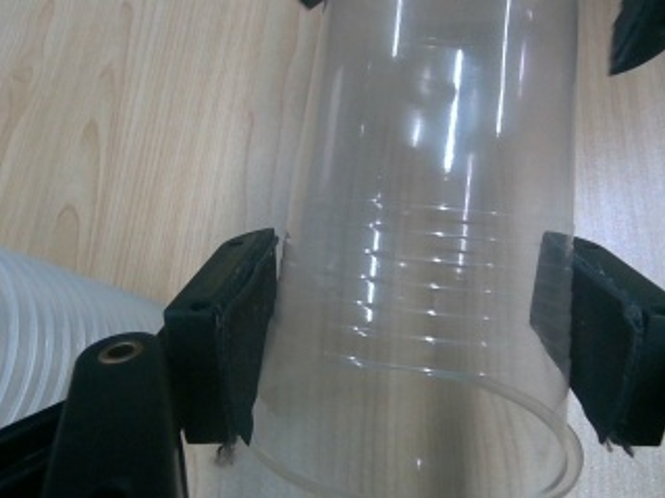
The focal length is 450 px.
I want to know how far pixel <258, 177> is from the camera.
Roughly 21.4cm
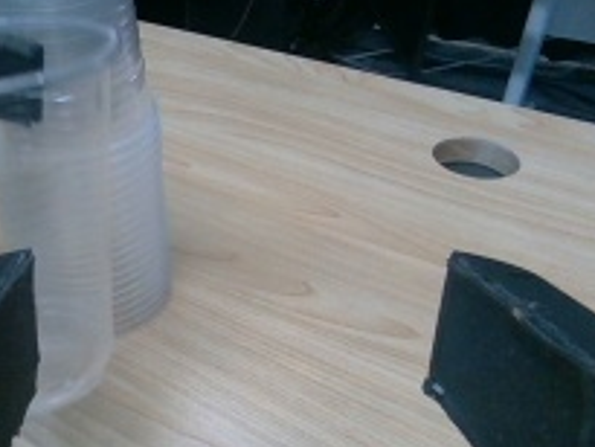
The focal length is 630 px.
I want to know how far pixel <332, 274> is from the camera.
Roughly 31.4cm
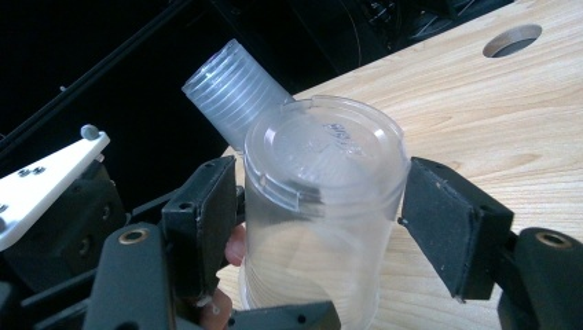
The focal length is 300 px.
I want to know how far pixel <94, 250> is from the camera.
Roughly 13.3cm
